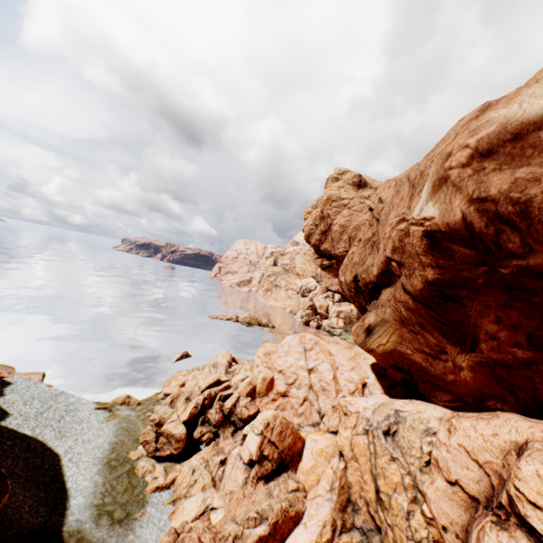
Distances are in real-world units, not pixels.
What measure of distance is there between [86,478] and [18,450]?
4.74m

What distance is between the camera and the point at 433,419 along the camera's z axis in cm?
1393

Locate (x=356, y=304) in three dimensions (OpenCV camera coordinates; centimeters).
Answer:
(661, 253, 2106)

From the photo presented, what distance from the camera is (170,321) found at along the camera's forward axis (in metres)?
57.9

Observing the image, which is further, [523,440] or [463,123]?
[463,123]

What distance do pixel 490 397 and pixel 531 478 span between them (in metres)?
4.49

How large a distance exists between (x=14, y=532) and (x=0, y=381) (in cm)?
1863

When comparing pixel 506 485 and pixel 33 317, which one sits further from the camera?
pixel 33 317

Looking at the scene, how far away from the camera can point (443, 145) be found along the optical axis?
12.7m

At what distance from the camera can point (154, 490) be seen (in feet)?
56.9

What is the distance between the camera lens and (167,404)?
25859 mm

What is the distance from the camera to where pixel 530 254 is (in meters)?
9.42

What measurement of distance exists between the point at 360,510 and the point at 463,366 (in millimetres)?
10049

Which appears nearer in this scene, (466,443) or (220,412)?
(466,443)

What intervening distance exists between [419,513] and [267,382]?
13.5 metres

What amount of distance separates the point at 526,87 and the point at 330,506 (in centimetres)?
2158

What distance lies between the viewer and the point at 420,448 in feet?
43.8

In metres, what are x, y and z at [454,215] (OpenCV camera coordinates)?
(7.13, -2.17, 10.59)

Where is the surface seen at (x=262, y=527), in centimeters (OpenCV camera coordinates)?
(-48, 1381, 1466)

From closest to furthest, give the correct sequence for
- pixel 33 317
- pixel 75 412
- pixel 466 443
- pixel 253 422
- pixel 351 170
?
pixel 466 443 → pixel 253 422 → pixel 75 412 → pixel 33 317 → pixel 351 170

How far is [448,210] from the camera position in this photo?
35.3 ft

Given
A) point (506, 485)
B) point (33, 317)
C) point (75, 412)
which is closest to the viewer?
point (506, 485)

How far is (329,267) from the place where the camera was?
54.9 metres
